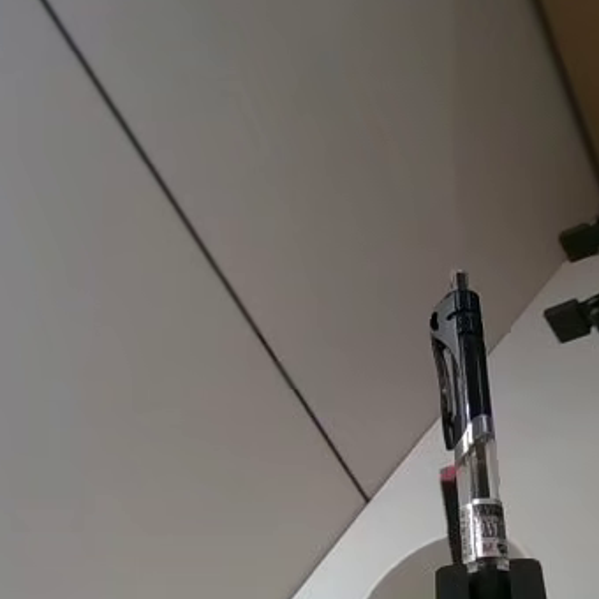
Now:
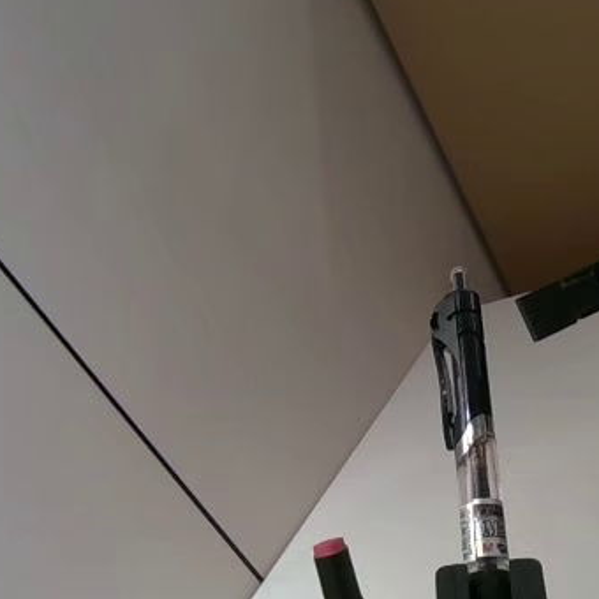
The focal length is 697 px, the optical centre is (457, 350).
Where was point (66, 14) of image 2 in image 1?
out of view
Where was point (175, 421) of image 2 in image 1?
[302, 342]
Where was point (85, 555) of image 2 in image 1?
[218, 457]
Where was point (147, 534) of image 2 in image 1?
[271, 444]
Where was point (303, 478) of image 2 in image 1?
[414, 409]
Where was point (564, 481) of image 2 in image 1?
out of view
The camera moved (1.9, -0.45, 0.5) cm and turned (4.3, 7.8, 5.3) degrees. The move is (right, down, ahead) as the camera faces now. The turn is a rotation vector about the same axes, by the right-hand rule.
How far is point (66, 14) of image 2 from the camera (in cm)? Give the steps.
Match in image 1: out of view, so can't triangulate
Depth by eye: about 49.9 cm
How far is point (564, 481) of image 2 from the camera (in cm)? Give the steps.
Match in image 1: out of view, so can't triangulate
Depth by eye: about 50.1 cm
